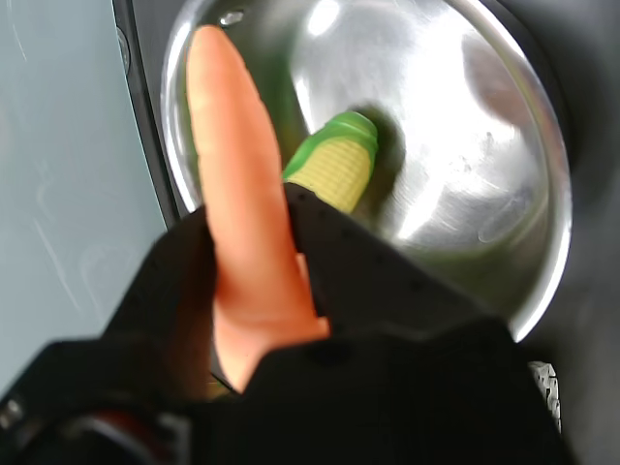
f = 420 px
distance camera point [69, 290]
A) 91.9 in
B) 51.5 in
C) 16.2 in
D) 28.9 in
C) 16.2 in
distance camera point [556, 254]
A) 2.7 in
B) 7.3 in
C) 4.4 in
C) 4.4 in
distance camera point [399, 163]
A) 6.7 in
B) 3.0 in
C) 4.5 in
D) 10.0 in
D) 10.0 in
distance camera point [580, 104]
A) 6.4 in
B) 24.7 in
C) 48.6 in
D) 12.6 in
A) 6.4 in
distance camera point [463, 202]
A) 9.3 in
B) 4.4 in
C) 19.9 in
A) 9.3 in
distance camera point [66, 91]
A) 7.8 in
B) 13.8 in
B) 13.8 in
